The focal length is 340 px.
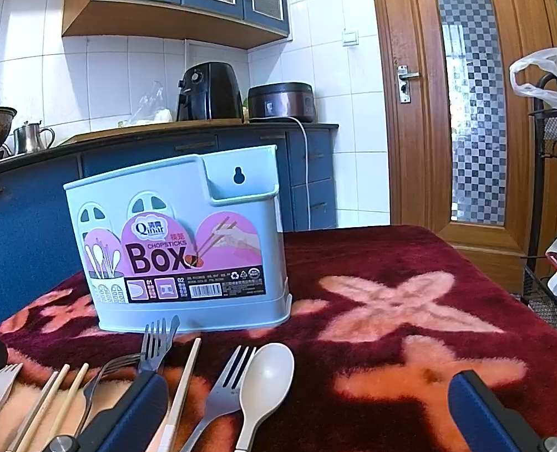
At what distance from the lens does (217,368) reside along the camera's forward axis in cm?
20.0

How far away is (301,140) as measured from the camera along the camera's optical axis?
1443mm

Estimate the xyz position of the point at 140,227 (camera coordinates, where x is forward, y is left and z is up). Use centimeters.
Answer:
(25.3, 10.9, 0.1)

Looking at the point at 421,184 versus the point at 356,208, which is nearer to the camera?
the point at 421,184

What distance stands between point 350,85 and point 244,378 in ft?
5.355

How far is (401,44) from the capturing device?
132.3 cm

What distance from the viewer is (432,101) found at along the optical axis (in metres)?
1.320

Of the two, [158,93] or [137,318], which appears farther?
[158,93]

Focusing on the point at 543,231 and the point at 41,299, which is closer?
the point at 41,299

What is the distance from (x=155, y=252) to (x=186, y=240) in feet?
0.100

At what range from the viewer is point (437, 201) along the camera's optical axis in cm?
142.0

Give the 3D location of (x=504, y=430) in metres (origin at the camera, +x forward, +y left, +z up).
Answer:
(0.059, -0.056, -0.050)

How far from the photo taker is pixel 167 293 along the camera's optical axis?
266 mm

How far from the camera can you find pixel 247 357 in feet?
0.657

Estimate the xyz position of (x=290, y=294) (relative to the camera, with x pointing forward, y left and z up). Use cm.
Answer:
(31.5, -1.2, -6.5)

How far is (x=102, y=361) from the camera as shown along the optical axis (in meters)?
0.219

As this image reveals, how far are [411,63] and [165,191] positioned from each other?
1.458 m

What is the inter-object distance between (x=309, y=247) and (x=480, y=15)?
142.4cm

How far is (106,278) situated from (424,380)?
10.31 inches

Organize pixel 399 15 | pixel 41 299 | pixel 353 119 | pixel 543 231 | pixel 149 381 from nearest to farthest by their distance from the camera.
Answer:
pixel 149 381
pixel 41 299
pixel 543 231
pixel 399 15
pixel 353 119

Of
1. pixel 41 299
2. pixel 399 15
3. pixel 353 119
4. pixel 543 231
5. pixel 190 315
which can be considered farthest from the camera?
pixel 353 119

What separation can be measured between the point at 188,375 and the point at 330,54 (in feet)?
5.633

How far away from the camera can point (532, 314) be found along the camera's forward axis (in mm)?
215
